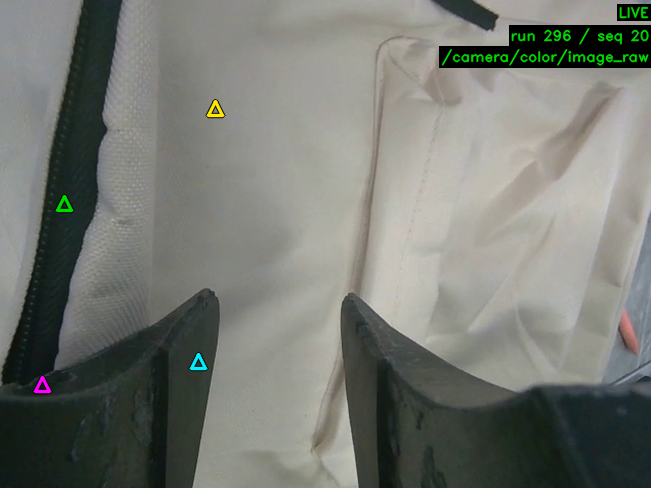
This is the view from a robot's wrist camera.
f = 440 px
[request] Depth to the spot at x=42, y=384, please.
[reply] ~6.8 centimeters
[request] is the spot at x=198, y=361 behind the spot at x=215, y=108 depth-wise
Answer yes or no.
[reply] no
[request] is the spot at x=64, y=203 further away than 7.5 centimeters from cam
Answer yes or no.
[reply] yes
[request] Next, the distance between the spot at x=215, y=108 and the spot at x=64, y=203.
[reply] ~9.2 centimeters
